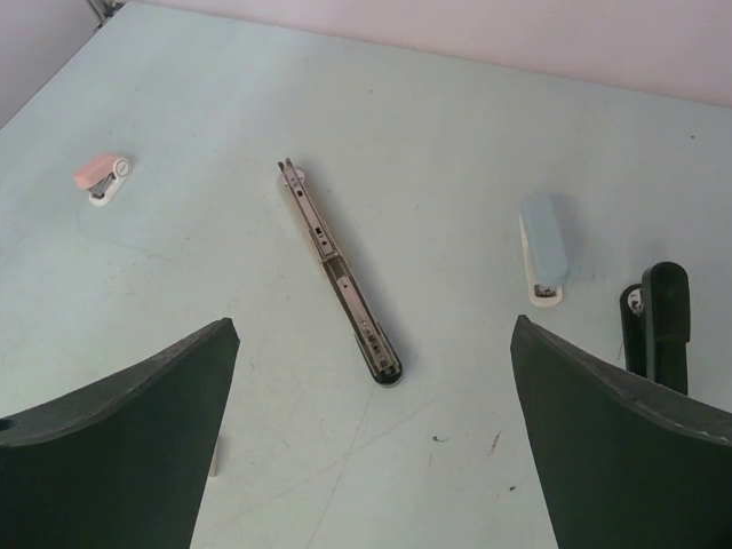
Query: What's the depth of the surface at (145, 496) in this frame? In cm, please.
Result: 9.2 centimetres
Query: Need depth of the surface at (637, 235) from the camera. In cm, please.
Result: 47.1 centimetres
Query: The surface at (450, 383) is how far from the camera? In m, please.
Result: 0.434 metres
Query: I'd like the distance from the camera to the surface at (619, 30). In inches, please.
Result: 20.2 inches
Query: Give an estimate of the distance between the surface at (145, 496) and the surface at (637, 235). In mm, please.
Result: 493 millimetres
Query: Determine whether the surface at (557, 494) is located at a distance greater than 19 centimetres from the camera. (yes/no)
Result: no
